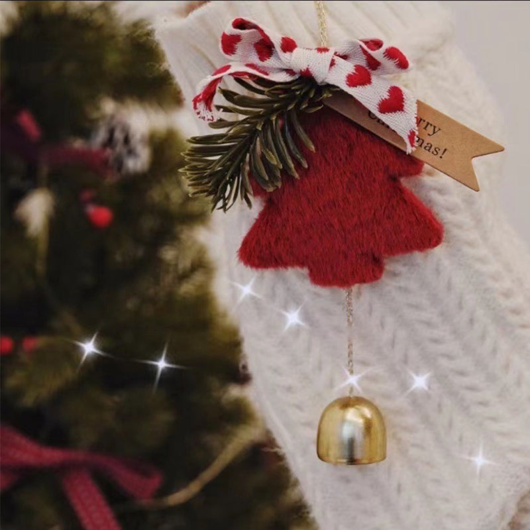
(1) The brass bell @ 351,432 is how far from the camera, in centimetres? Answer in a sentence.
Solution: It's 45.9 cm away.
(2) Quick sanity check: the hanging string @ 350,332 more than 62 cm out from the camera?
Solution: Nope.
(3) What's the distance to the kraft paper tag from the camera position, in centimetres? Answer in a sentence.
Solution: It's roughly 44.4 cm from the lens.
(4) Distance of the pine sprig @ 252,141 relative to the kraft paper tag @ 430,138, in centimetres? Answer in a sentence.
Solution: It comes to 7.0 cm.
